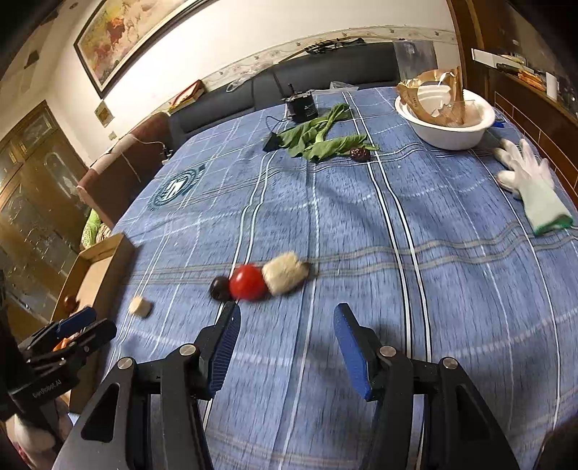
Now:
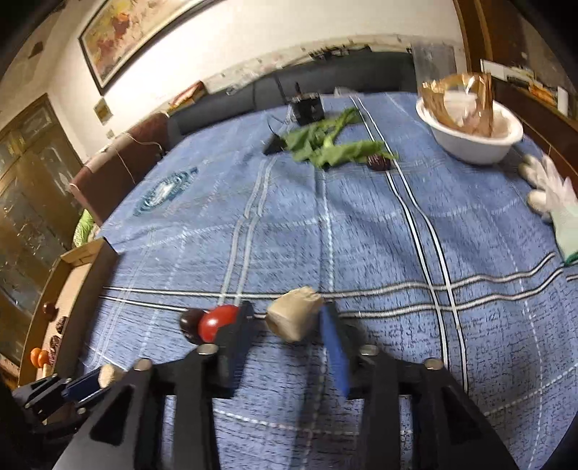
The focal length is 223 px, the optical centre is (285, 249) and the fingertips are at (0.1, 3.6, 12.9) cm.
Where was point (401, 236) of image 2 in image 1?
[374, 213]
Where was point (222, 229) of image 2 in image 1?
[231, 215]
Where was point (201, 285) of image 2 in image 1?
[216, 260]
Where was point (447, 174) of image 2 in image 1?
[419, 160]
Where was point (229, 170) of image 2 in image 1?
[234, 166]
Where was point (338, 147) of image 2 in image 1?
[327, 142]
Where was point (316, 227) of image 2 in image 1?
[306, 210]
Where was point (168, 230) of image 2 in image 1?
[183, 220]
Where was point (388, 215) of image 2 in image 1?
[365, 197]
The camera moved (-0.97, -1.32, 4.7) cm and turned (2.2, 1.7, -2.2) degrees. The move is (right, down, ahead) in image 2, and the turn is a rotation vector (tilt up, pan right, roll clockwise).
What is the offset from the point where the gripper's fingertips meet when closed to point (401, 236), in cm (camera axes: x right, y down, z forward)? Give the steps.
In image 1: (374, 213)
Lens distortion: too large to triangulate
Estimated depth ≈ 15.1 cm
Right of the camera ≈ 8.7 cm
Down from the camera ≈ -0.9 cm
From the fingertips = (right, down, depth) − fingertips = (8.7, -0.9, 15.1) − (0.1, 3.6, 12.9) = (8.6, -4.5, 2.2) cm
Would the fingertips close on that exact spot? no
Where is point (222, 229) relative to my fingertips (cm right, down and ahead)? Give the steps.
In image 1: (231, 215)
Lens distortion: small
Without the rotation = (231, 215) rotated by (-2.2, -1.7, 2.2) degrees = (225, 221)
Shift in y = 221 − 229 = -8 px, too small to triangulate
Estimated depth ≈ 22.3 cm
Right of the camera ≈ -6.5 cm
Down from the camera ≈ -2.0 cm
From the fingertips = (right, down, depth) − fingertips = (-6.5, -2.0, 22.3) − (0.1, 3.6, 12.9) = (-6.6, -5.6, 9.4) cm
Would the fingertips close on that exact spot? no
